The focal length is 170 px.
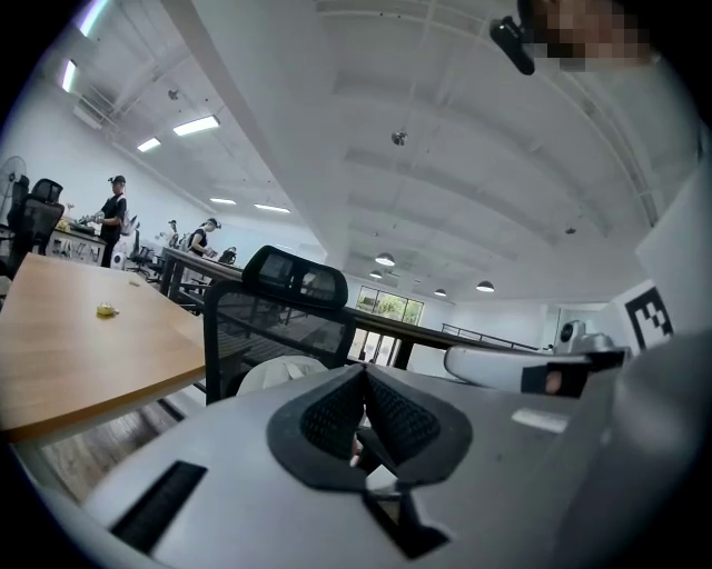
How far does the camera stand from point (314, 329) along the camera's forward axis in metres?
0.587

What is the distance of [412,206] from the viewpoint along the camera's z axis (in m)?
3.817

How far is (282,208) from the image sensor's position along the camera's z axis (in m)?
4.538

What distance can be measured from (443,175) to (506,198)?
140.3cm

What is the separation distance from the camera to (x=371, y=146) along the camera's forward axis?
2.535 meters

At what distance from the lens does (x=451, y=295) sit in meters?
6.781

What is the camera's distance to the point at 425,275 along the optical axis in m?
6.676

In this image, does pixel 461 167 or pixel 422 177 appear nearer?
pixel 461 167

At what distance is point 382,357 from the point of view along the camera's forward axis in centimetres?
618.0

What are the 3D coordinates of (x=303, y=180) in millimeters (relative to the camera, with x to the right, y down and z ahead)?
(-803, -1498, 2159)

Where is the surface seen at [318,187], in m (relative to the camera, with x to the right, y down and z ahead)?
(-0.694, -1.687, 2.671)

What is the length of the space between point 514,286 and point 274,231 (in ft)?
28.386

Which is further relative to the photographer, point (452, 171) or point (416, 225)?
point (416, 225)

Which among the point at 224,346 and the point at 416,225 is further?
the point at 416,225

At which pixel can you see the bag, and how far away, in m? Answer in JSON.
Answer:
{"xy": [280, 373], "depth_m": 0.365}

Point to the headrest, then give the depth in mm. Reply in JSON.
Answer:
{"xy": [293, 276], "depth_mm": 563}

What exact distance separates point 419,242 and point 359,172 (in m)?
2.946

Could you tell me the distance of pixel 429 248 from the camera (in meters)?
5.300

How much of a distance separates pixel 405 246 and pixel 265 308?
18.298 ft
